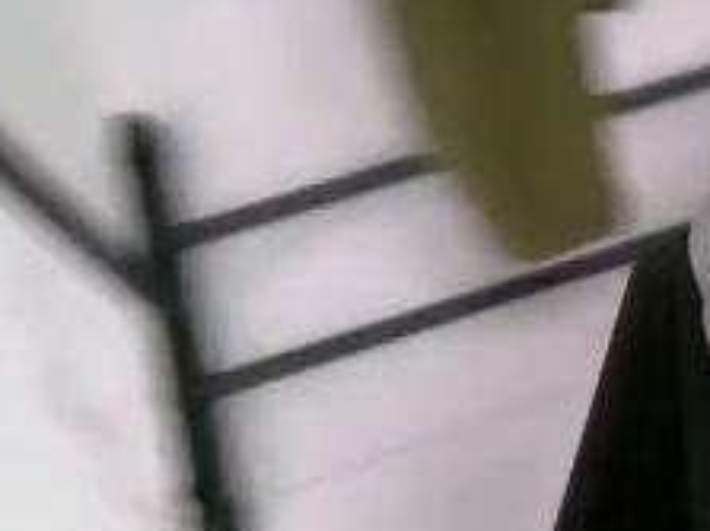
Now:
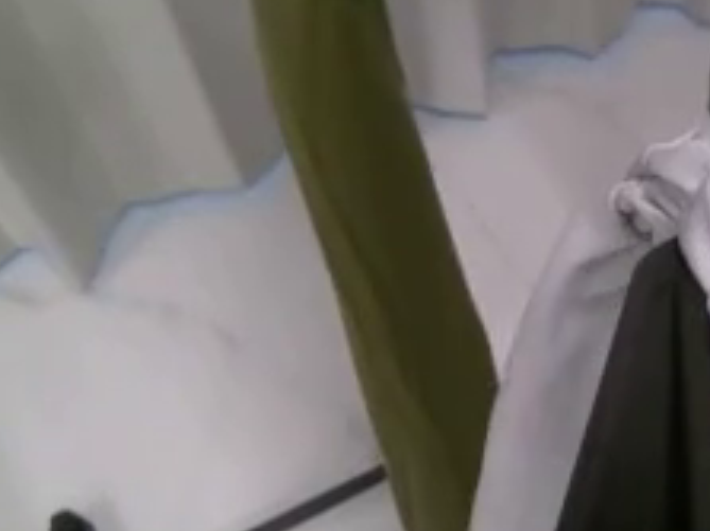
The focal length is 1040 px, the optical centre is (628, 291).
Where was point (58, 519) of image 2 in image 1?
[128, 121]
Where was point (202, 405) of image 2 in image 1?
[312, 18]
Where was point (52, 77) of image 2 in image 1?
out of view
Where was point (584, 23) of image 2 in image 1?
out of view
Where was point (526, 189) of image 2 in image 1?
out of view
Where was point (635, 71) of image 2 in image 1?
out of view
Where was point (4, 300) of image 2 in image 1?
out of view
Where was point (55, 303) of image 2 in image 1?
out of view
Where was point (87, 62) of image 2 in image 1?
out of view
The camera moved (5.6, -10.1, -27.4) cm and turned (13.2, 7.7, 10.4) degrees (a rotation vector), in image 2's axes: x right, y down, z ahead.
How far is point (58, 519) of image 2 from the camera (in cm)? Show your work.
Match in image 1: (128, 121)
Lens distortion: small
With the camera's turn undone = (128, 121) rotated by (-13.2, -7.7, -10.4) degrees = (-59, 471)
Shift in x = -59 - 58 = -117 px
Pixels from centre = -59 - 628 = -687 px
Depth = (focal length · move right - pixels from centre · move ahead) / shift = (1040 · 5.6 - (-687) · (-27.4)) / (-117) = (5824 - 18823.8) / (-117) = -12999.8 / (-117) = 111.1 cm
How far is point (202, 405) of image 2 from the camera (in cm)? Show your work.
Match in image 1: (312, 18)
Lens distortion: small
With the camera's turn undone = (312, 18) rotated by (-13.2, -7.7, -10.4) degrees = (139, 330)
Shift in y = 330 - 405 = -75 px
Pixels from centre = 330 - 291 = 39 px
Depth = (focal length · move down - pixels from centre · move ahead) / shift = (1040 · (-10.1) - 39 · (-27.4)) / (-75) = (-10504 - (-1068.6)) / (-75) = -9435.4 / (-75) = 125.8 cm
